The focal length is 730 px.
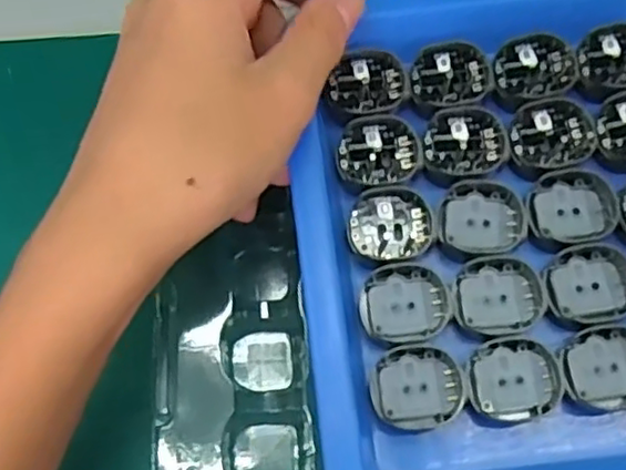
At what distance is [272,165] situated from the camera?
0.683 feet

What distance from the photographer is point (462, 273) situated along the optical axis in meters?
0.239

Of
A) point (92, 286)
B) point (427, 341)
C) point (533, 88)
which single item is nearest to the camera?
point (92, 286)

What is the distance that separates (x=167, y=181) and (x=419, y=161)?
9.7 cm

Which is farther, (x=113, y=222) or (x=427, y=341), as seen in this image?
(x=427, y=341)

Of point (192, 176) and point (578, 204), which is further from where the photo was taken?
point (578, 204)

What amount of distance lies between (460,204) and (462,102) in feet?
0.121

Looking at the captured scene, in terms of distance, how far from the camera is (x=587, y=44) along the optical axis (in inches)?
10.41

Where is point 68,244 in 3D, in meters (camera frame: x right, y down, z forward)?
(-0.062, 0.002, 0.183)

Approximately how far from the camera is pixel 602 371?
0.755 feet

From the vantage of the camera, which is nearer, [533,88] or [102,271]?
[102,271]

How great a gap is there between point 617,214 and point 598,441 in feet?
0.241

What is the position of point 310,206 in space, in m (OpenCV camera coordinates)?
(-0.001, -0.009, 0.230)

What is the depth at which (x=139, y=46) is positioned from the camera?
0.203 metres

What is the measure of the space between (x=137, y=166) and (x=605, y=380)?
155mm

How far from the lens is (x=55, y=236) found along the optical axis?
18.6 centimetres

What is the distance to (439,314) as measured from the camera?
236 millimetres

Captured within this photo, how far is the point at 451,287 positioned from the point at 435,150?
48 mm

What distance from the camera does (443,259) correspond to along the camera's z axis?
240 millimetres

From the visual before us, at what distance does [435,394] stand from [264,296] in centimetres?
6.8

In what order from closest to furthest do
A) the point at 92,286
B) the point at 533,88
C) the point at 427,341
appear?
the point at 92,286 → the point at 427,341 → the point at 533,88

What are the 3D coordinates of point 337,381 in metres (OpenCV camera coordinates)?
(0.007, 0.043, 0.214)

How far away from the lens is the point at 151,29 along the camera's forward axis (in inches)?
8.01
